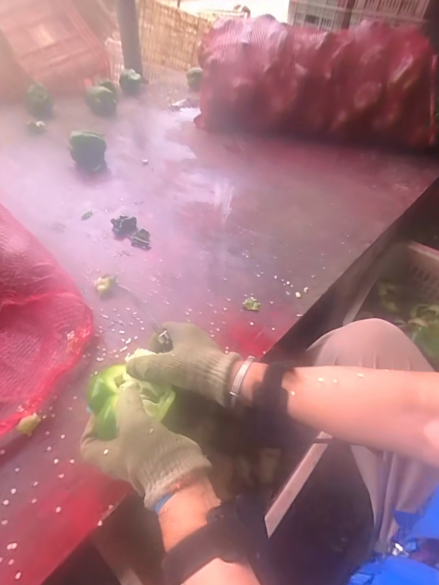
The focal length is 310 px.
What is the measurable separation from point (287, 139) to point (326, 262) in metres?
0.43

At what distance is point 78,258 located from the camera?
1.840 feet

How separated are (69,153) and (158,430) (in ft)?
2.54

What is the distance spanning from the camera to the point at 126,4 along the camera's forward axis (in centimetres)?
117.1

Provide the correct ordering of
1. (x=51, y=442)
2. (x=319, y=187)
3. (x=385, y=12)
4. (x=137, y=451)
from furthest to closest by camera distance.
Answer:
(x=385, y=12) → (x=319, y=187) → (x=51, y=442) → (x=137, y=451)

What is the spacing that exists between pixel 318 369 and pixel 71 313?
362mm

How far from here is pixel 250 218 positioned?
0.66 metres

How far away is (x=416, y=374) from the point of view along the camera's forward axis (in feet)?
0.93

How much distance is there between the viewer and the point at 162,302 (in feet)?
1.67

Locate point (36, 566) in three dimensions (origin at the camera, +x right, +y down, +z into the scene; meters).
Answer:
(-0.172, 0.258, 0.295)

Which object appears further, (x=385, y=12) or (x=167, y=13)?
(x=167, y=13)

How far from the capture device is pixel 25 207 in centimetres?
65.8

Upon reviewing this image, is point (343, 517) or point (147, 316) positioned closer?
point (147, 316)

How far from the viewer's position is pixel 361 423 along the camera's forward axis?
0.29 m

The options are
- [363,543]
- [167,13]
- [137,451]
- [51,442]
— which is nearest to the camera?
[137,451]

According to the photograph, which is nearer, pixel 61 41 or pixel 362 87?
pixel 362 87

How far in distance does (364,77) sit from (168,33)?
1.41m

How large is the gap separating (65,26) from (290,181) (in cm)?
99.1

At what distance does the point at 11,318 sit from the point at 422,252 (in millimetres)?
807

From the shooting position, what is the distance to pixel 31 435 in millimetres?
369

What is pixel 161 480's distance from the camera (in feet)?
0.86

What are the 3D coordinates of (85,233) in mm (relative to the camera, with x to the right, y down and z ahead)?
(-266, -116, 621)

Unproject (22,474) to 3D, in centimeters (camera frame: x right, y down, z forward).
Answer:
(-21.5, 19.9, 34.2)
